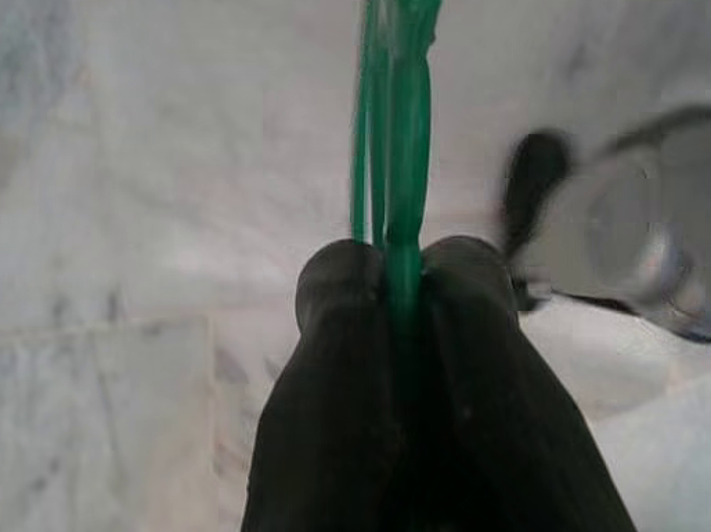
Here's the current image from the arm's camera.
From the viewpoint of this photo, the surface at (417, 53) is 73 mm away.
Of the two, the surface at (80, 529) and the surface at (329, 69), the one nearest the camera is the surface at (329, 69).
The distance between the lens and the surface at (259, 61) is 583 mm.
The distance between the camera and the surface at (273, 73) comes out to 585 mm.
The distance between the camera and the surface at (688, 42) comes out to 544 mm.
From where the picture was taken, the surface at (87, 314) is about 672 mm away.
